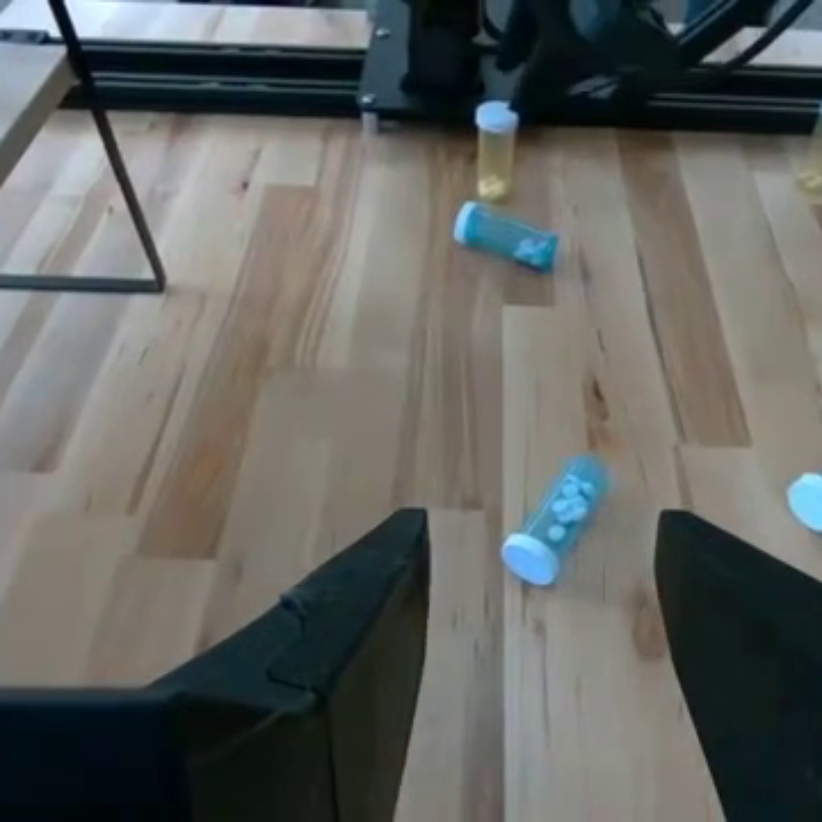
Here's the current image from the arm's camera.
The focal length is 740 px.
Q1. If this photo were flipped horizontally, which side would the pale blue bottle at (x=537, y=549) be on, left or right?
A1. left

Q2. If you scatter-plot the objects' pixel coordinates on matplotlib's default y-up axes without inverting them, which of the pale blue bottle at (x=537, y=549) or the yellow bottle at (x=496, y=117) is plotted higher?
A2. the pale blue bottle

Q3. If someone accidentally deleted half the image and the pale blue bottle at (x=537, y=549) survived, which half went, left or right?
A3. left

